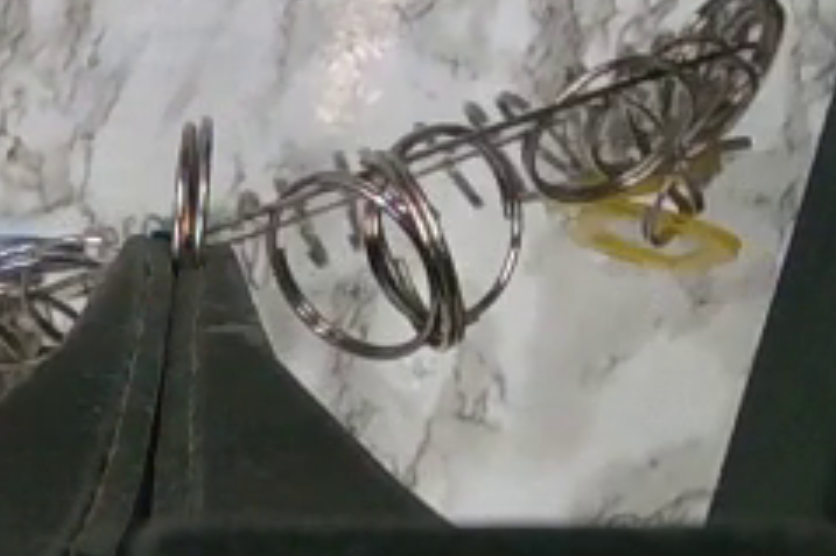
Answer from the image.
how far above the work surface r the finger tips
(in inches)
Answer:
To bring its tips level with the work surface, the hand must descend 10.3 inches.
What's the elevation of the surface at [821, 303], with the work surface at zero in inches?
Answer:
Measured up from the work surface, the surface at [821, 303] is at 0.0 inches.
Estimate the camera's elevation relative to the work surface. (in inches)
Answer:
The lens's height over the work surface is 16.1 inches.
